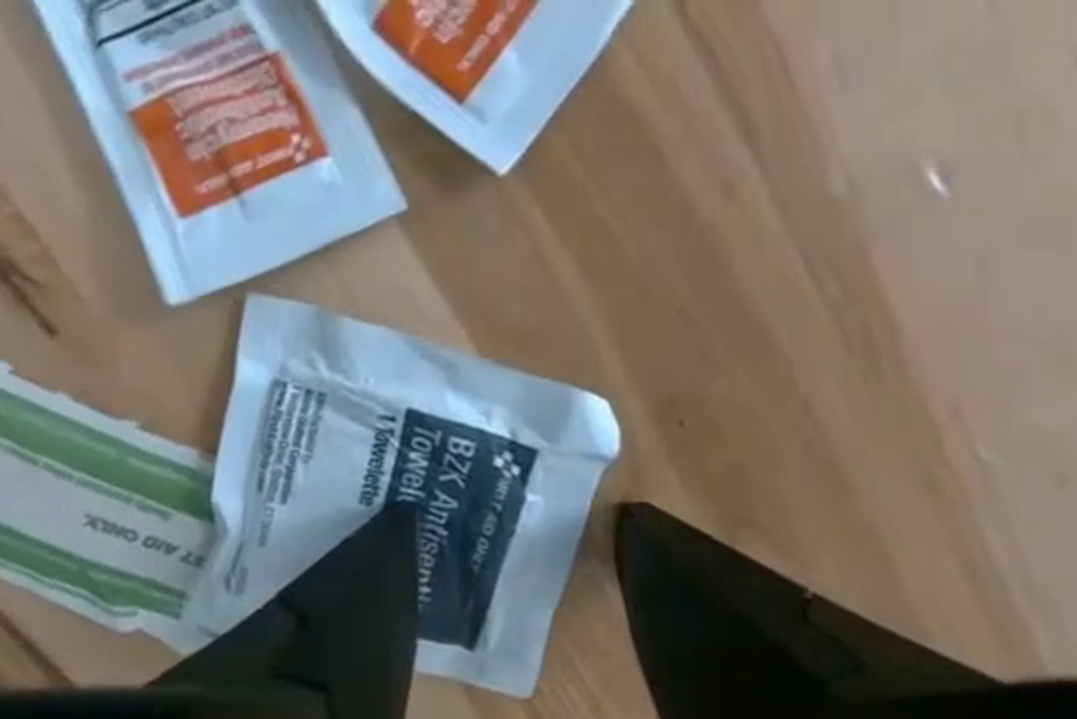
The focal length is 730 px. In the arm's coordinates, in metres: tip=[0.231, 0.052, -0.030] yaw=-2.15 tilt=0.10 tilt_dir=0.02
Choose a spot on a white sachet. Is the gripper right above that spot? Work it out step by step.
White sachet: at (375, 417)
Spot straight below the gripper: (534, 526)
Offset right in the image ≈ -0.021 m
Offset up in the image ≈ 0.021 m
Image right, in the arm's axes = (cos(yaw), sin(yaw)) = (cos(-2.15), sin(-2.15)) = (-0.547, -0.837)
Image up, in the arm's axes = (-sin(yaw), cos(yaw)) = (0.837, -0.547)
Move = offset right × image right + offset up × image up = -0.021 × (-0.547, -0.837) + 0.021 × (0.837, -0.547) = (0.029, 0.006) m
New position = tip + move = (0.231, 0.052) + (0.029, 0.006) = (0.260, 0.058) m
Length of the move = √(0.029² + 0.006²) = 0.030 m
Lined up (within 0.02 m)? 0.030 ≥ 0.02, so no
